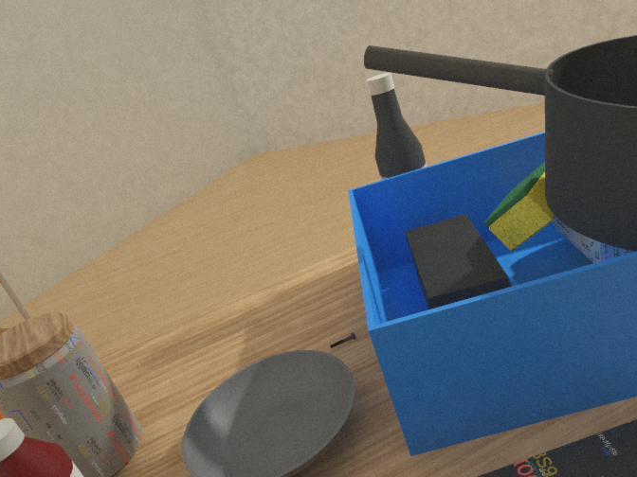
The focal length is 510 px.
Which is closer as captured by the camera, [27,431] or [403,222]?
[27,431]

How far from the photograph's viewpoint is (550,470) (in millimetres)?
299

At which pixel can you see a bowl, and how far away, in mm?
[270,416], 476 mm

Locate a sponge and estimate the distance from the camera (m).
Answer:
[521, 211], 0.470 m

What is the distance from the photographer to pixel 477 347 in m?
0.348

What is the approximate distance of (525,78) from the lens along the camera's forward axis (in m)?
0.429

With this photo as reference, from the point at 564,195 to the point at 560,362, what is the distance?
143 millimetres

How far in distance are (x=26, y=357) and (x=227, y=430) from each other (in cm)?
17.5

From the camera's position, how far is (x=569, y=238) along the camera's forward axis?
52.2cm

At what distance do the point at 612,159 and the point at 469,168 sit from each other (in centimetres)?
24.8

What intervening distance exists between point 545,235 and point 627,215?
0.242m

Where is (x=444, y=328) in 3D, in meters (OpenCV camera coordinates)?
(0.085, 0.061, 0.341)

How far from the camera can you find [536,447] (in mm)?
357

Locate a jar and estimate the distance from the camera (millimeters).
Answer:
(60, 393), 440 millimeters

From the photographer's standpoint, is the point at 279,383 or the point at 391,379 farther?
the point at 279,383

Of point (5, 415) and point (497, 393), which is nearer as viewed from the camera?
point (497, 393)

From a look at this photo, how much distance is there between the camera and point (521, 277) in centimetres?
54.2

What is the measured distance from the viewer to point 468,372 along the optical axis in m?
0.356

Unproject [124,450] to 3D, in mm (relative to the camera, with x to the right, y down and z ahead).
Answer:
(-175, 194, 483)

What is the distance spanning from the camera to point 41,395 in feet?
1.419
